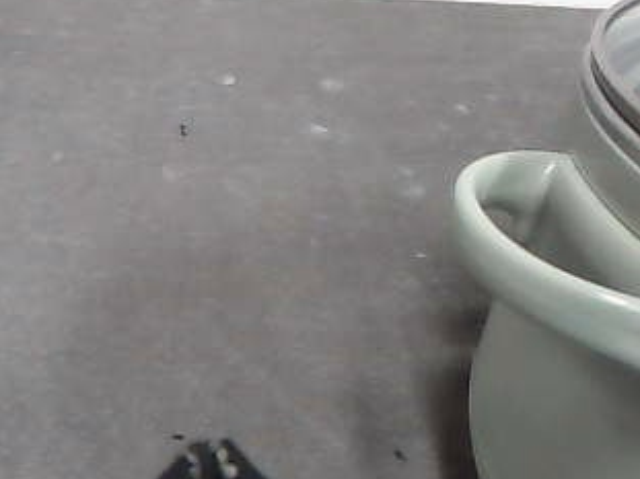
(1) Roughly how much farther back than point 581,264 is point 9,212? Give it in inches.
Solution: 7.9 inches.
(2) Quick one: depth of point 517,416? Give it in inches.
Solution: 9.7 inches.
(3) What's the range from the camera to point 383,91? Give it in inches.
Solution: 23.8 inches.
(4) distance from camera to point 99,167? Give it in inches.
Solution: 18.3 inches.
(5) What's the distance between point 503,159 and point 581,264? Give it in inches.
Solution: 1.2 inches.
